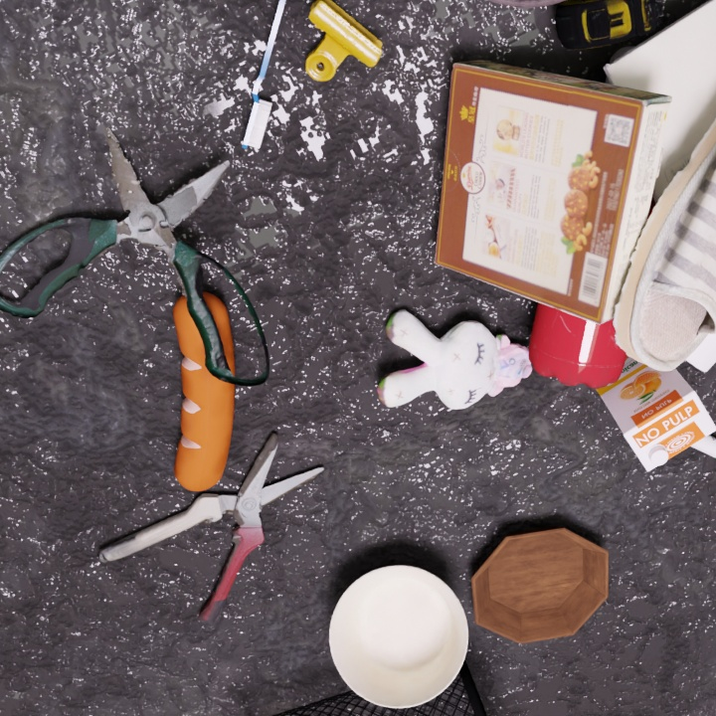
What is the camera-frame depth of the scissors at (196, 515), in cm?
75.8
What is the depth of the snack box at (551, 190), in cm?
60.9
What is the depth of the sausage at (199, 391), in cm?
68.8
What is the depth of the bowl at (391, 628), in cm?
78.3
